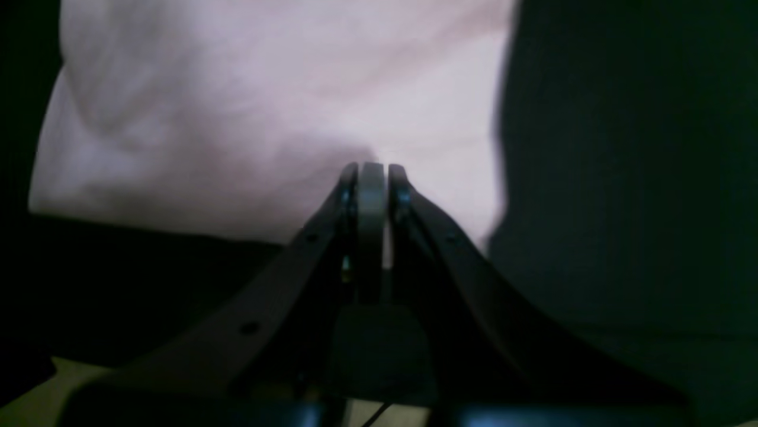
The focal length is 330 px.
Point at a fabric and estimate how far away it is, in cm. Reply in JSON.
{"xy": [222, 98], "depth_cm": 14.4}
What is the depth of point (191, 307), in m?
0.17
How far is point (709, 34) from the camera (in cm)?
14.3
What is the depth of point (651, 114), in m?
0.15
